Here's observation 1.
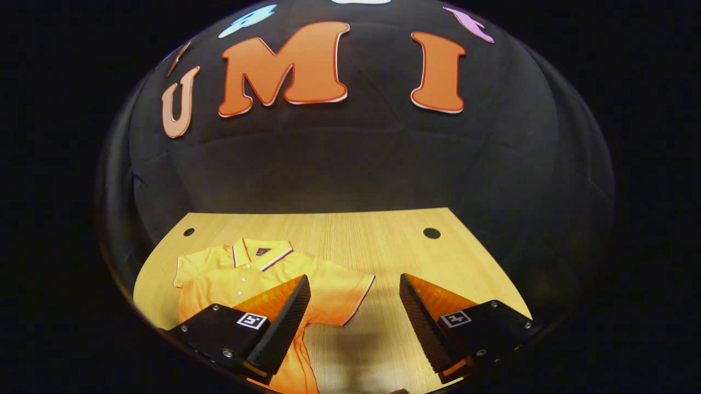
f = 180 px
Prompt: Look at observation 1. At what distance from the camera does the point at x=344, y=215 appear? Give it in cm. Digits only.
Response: 55.6

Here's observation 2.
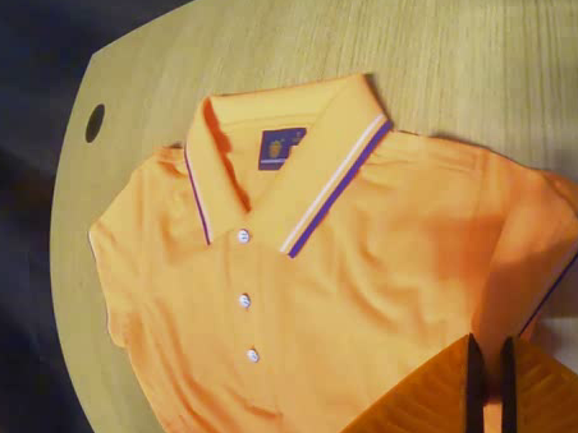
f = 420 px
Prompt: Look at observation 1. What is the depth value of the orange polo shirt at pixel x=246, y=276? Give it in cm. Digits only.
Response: 30.2

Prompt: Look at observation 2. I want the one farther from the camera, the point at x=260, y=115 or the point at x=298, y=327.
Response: point at x=260, y=115

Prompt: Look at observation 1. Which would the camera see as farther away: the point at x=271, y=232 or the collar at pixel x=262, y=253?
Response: point at x=271, y=232

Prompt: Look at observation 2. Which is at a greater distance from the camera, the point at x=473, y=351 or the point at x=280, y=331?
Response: point at x=280, y=331

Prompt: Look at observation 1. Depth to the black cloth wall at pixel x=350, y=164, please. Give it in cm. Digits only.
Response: 47.5

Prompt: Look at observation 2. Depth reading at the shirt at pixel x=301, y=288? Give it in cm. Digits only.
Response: 25.3

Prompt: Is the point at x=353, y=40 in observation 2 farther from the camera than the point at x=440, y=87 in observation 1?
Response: no

